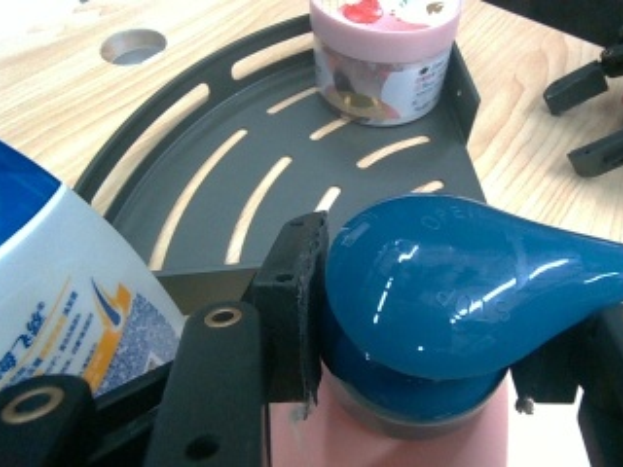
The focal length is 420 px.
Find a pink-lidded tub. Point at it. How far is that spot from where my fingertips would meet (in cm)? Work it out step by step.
Where the fingertips would meet: pixel (404, 261), depth ≈ 11.4 cm
Pink-lidded tub: pixel (384, 39), depth ≈ 23.8 cm
Ahead = object depth − fingertip depth = 23.8 − 11.4 = 12.4 cm
Right of the fingertips ≈ 0.0 cm
Down from the fingertips ≈ -11.7 cm
Total distance = √(ahead² + right² + down²) = √(12.4² + 0.0² + (-11.7)²) = 17.0 cm
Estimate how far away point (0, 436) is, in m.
0.050
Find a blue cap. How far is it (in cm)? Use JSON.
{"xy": [4, 187], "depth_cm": 7.4}
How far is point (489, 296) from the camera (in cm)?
7.3
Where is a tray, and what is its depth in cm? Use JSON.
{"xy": [240, 170], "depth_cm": 26.6}
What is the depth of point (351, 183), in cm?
26.4
